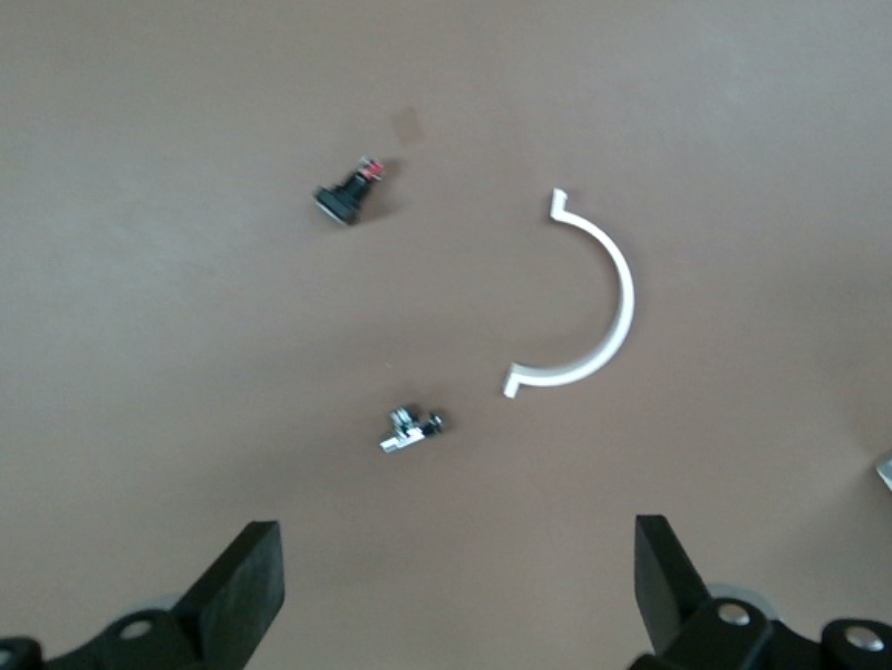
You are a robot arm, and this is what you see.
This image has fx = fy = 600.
**Is the white curved strip @ x=520, y=375 within 2 cm of the gripper's line of approach? Reply YES or NO.**
NO.

**What's the remaining forward stroke to the white curved strip @ x=520, y=375?**
That'd be 39.1 cm.

